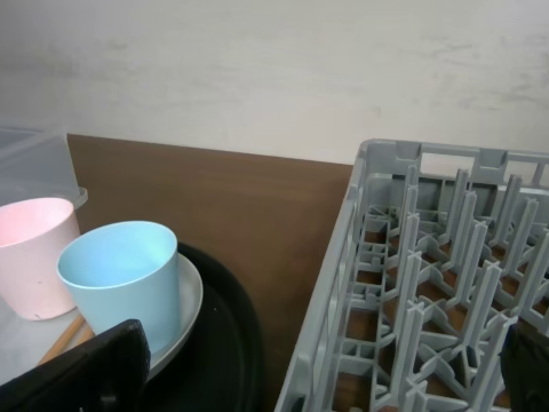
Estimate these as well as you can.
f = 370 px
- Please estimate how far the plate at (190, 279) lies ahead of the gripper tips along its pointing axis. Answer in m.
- 0.206 metres.
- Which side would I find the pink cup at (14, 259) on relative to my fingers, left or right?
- Left.
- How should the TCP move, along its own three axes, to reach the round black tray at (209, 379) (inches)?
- 3.3 inches left / 6.1 inches down / 4.7 inches forward.
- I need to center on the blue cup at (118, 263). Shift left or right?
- Left.
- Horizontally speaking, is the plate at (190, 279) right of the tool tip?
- No.
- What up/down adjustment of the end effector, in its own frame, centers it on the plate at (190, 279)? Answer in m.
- 0.131 metres down.
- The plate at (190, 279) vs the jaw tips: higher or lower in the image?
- Higher.
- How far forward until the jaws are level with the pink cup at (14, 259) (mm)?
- 153 millimetres.
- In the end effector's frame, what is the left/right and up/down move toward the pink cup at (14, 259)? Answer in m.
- 0.225 metres left / 0.075 metres down.
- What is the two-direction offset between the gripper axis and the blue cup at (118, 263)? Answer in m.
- 0.161 metres left / 0.090 metres down.
